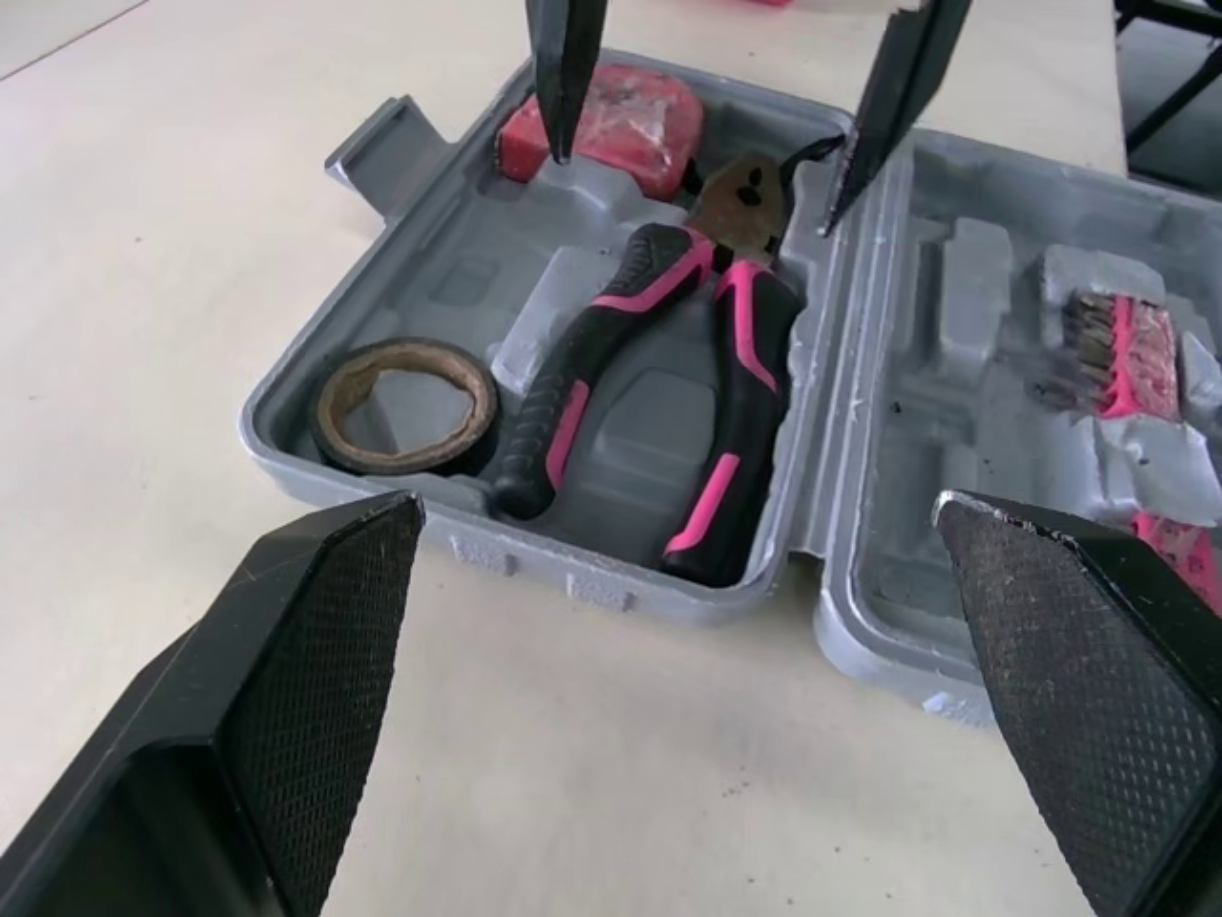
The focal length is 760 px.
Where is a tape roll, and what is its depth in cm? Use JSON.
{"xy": [346, 390], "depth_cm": 17.6}
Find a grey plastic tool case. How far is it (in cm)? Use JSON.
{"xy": [936, 291], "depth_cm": 21.6}
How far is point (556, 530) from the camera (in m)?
0.165
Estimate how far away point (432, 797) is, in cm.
13.6
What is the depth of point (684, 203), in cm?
24.2
